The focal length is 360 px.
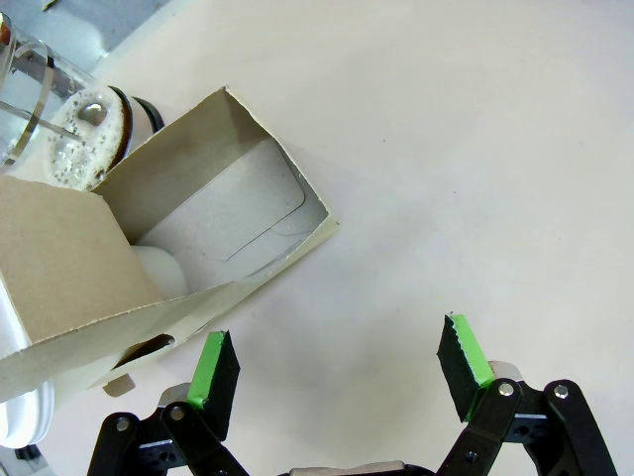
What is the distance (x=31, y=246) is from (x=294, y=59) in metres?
0.227

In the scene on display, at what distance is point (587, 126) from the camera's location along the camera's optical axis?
0.214 m

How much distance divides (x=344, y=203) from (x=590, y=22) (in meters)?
0.297

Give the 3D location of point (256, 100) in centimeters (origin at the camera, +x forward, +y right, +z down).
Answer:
(25.6, -4.6, -10.8)

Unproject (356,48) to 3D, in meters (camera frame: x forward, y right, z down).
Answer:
(0.247, 0.030, -0.149)

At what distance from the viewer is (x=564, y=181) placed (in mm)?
217

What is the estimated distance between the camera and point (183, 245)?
257 mm

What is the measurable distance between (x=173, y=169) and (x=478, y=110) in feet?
0.696

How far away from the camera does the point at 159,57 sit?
0.900 feet

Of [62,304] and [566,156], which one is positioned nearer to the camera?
[62,304]

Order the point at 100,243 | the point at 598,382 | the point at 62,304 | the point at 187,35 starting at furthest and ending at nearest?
the point at 187,35 > the point at 598,382 > the point at 100,243 > the point at 62,304

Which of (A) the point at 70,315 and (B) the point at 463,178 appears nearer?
(A) the point at 70,315

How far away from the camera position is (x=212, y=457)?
75mm

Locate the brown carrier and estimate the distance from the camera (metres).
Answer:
(228, 213), 0.253 metres

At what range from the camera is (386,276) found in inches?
9.20

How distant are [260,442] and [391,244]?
0.175m

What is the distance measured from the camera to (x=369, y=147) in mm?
241

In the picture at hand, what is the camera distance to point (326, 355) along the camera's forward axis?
237 millimetres
